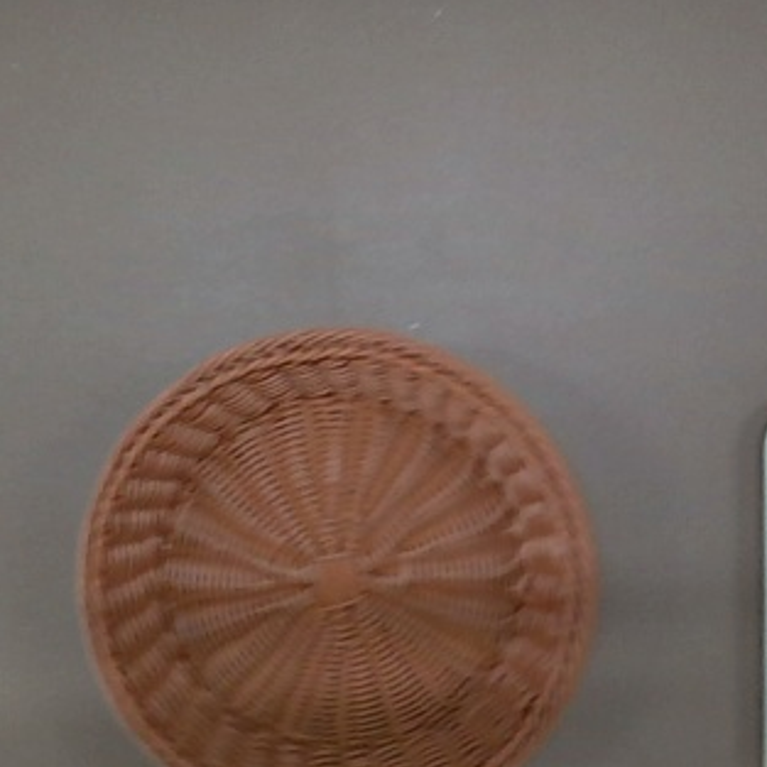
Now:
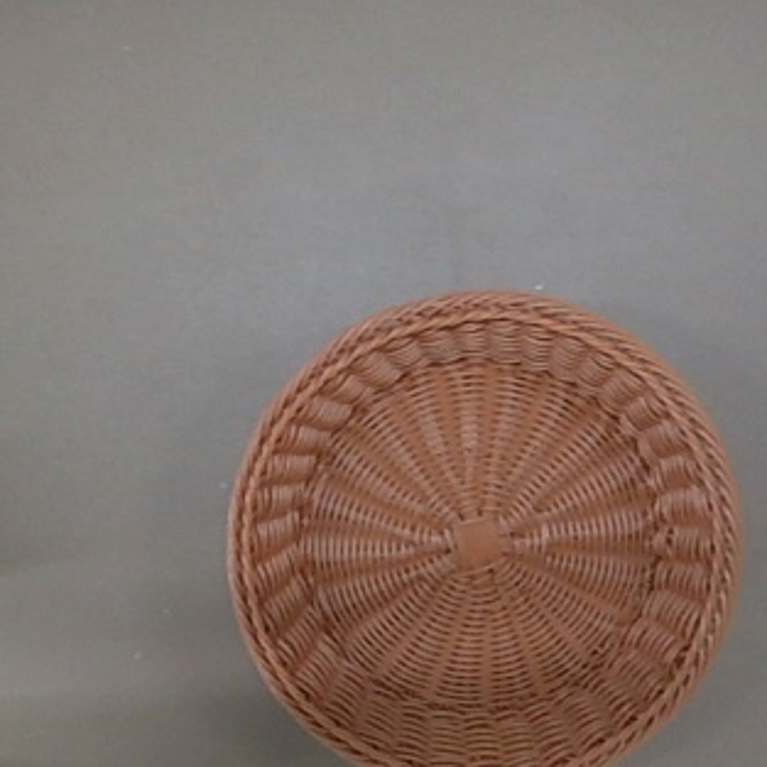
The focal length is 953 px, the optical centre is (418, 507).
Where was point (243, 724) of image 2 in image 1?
[98, 747]
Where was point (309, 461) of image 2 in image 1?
[173, 487]
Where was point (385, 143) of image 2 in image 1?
[267, 174]
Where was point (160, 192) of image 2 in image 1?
[41, 210]
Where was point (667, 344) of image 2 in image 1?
[540, 390]
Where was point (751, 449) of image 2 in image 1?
[619, 500]
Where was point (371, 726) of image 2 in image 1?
[217, 758]
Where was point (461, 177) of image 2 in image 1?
[341, 213]
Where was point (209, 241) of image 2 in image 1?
[87, 261]
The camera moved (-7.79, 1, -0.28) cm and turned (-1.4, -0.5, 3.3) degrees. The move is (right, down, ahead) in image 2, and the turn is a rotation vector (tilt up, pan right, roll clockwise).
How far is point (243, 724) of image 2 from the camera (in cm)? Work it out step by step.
Same point in image 1: (98, 747)
Lens distortion: small
Corrected for the turn = (98, 747) rotated by (1.4, 0.5, -3.3) degrees = (123, 739)
Parallax in x = 123 - 243 = -120 px
Pixels from centre = 123 - 418 = -295 px
Depth = (focal length * move right - pixels from centre * move ahead) / parallax = (953 * (-7.79) - (-295) * (-0.28)) / (-120) = (-7423.87 - 82.6) / (-120) = -7506.47 / (-120) = 62.6 cm
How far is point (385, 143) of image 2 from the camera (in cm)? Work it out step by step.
Same point in image 1: (267, 174)
Lens distortion: small
Corrected for the turn = (267, 174) rotated by (1.4, 0.5, -3.3) degrees = (255, 157)
Parallax in x = 255 - 385 = -130 px
Pixels from centre = 255 - 418 = -163 px
Depth = (focal length * move right - pixels from centre * move ahead) / parallax = (953 * (-7.79) - (-163) * (-0.28)) / (-130) = (-7423.87 - 45.64) / (-130) = -7469.51 / (-130) = 57.5 cm
